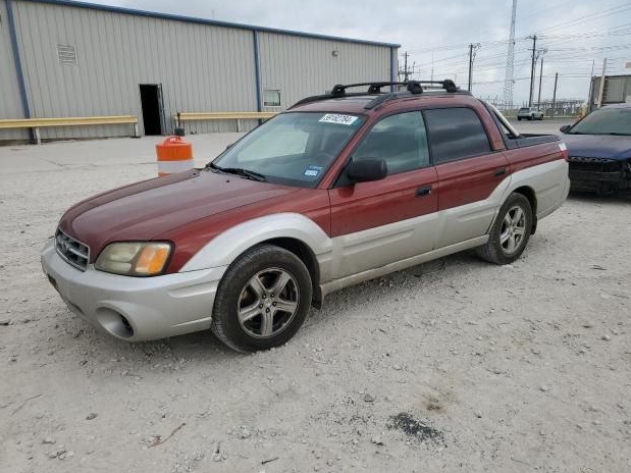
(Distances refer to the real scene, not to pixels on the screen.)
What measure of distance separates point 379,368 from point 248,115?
882 inches

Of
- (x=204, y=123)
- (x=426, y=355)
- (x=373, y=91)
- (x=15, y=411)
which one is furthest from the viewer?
(x=204, y=123)

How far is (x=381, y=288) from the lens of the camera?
4371 mm

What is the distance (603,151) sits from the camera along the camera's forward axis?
767cm

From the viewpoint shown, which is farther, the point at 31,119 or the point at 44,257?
the point at 31,119

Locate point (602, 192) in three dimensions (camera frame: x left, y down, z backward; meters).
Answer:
(-4.52, -0.70, -7.77)

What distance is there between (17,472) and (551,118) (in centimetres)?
5975

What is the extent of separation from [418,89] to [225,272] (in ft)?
8.03

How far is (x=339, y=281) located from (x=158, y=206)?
1372 millimetres

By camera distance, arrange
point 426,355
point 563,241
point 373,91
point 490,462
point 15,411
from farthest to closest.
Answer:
point 563,241 → point 373,91 → point 426,355 → point 15,411 → point 490,462

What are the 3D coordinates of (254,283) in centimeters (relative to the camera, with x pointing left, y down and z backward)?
(39, 30, -312)

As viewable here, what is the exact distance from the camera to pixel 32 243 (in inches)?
224

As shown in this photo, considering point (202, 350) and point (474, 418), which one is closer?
point (474, 418)

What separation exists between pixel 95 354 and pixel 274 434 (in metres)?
1.49

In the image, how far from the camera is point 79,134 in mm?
19812

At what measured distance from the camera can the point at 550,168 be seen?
16.9 feet

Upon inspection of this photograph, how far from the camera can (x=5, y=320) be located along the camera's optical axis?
3.76 m

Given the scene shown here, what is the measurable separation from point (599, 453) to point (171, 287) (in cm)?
233

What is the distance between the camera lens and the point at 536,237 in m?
6.02

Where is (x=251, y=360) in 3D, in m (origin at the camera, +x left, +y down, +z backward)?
(0.41, 0.80, -3.19)

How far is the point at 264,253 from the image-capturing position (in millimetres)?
3108

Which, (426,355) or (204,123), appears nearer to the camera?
(426,355)

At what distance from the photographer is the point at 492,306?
399 centimetres
